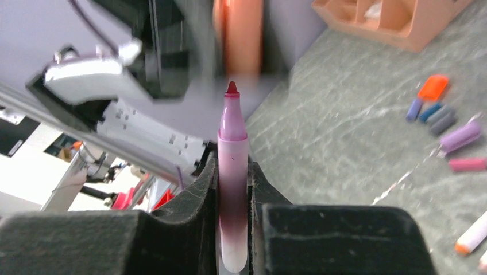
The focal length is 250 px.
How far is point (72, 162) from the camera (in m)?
0.891
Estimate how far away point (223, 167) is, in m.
0.116
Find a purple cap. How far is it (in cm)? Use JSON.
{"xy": [466, 134], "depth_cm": 27.8}
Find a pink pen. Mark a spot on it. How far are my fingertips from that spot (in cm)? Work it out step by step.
Where the fingertips would meet: at (238, 167), depth ≈ 14.9 cm
Pink pen: at (232, 133), depth ≈ 11.2 cm
Ahead = object depth − fingertip depth = 11.2 − 14.9 = -3.7 cm
Right of the fingertips ≈ -0.1 cm
Down from the fingertips ≈ -2.0 cm
Straight-line distance = √(ahead² + right² + down²) = √((-3.7)² + (-0.1)² + (-2.0)²) = 4.2 cm
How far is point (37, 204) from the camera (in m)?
2.785
